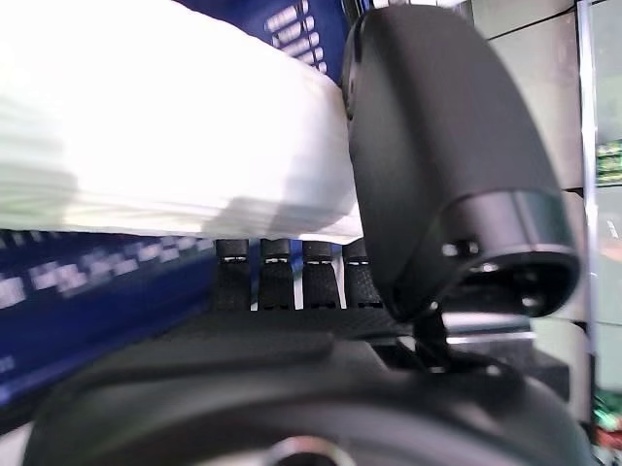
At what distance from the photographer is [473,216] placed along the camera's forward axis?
45 millimetres

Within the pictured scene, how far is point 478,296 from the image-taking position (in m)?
0.055

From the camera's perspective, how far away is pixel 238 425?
4.0 cm

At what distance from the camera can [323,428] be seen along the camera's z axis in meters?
0.040
